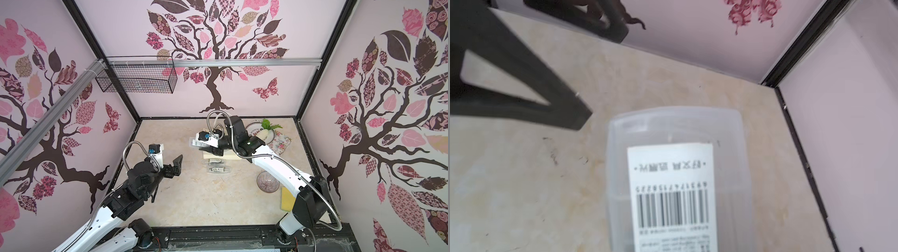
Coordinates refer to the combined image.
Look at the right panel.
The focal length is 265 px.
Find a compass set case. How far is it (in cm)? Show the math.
Pixel: (676, 190)
Endpoints: (611, 246), (755, 238)
Size in pixels = √((755 - 611)² + (246 - 238)²) = 144 px
True size ≈ 4.3 cm
Depth = focal length · true size / size in pixels = 265 · 4.3 / 144 = 7.9 cm
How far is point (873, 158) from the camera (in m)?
0.52
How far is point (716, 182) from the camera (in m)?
0.07
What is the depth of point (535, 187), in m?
0.36
